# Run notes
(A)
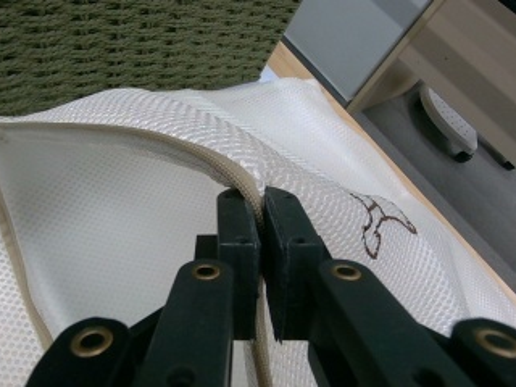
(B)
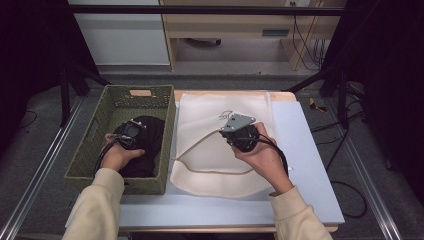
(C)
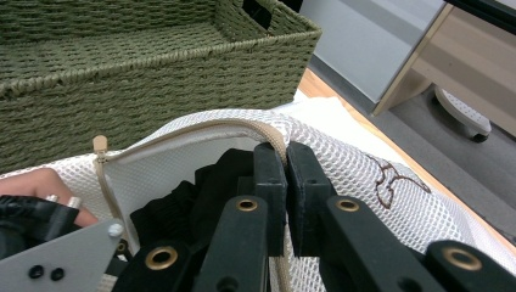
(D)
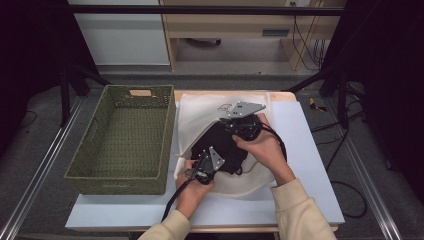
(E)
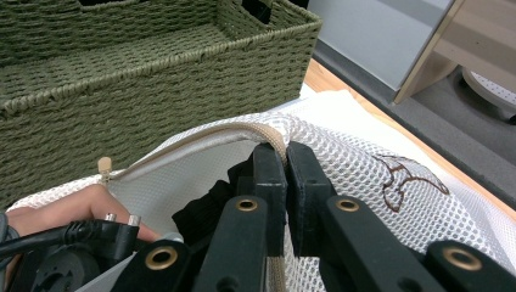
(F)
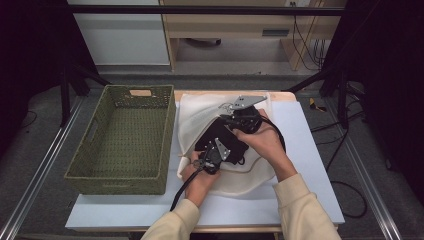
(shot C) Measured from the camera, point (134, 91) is 0.24 m away.
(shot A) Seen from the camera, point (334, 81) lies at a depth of 1.49 m.
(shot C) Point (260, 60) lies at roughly 0.31 m from the camera.
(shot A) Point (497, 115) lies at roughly 1.22 m from the camera.
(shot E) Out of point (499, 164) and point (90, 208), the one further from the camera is point (499, 164).
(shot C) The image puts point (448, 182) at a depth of 1.24 m.
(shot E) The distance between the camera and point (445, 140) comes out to 1.26 m.
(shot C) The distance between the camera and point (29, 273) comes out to 0.10 m.
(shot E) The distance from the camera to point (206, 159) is 0.28 m.
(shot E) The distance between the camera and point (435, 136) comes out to 1.27 m.
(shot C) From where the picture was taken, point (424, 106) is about 1.61 m away.
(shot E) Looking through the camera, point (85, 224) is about 0.12 m away.
